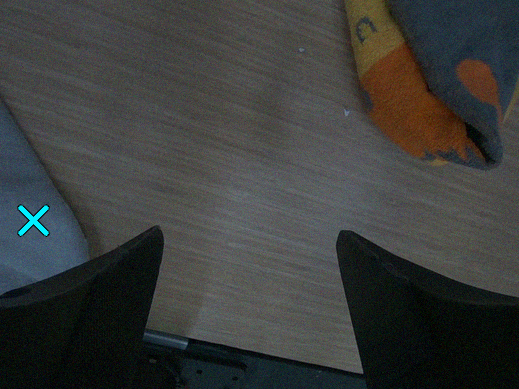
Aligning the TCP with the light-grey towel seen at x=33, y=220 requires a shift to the left.
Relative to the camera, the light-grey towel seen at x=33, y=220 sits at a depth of 25.1 cm.
